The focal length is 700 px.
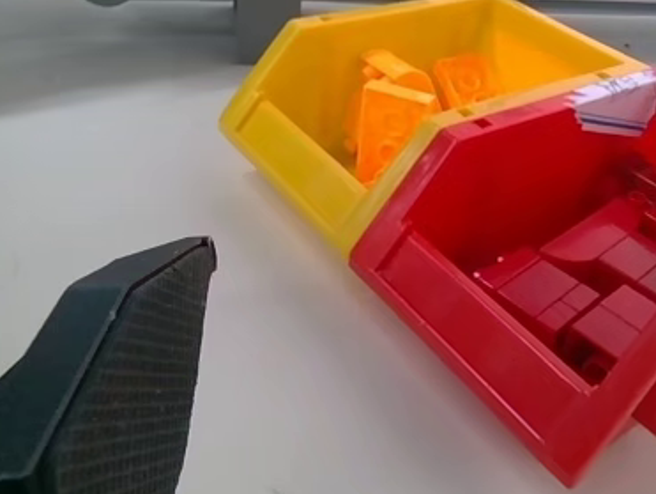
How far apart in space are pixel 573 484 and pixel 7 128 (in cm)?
32.9

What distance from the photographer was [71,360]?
0.069m

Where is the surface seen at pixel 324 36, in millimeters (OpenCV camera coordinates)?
(-1, -100, 330)

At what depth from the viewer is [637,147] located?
1.056 ft

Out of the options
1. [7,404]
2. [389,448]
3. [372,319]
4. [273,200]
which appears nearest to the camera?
[7,404]

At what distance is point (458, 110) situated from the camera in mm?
265

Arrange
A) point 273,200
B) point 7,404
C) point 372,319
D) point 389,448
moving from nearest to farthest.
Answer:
point 7,404
point 389,448
point 372,319
point 273,200

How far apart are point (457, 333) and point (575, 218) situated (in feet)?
0.401

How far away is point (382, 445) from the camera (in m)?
0.232

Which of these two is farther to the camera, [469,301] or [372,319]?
[372,319]

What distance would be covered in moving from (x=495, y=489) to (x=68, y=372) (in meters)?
0.184

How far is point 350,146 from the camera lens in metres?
0.359

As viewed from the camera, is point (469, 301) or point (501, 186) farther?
point (501, 186)

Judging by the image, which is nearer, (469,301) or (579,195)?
(469,301)

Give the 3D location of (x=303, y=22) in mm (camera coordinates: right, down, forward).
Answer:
(-11, -105, 325)

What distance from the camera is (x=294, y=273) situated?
29.5cm

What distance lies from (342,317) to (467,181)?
72 mm

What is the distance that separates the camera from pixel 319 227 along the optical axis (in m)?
0.285

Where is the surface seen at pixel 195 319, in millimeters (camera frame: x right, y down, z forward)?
(-18, 10, 96)

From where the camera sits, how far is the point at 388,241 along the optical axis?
255 millimetres

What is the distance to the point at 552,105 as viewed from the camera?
0.911 ft

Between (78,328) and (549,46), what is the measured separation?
332 mm

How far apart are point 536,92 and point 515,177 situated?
39 millimetres
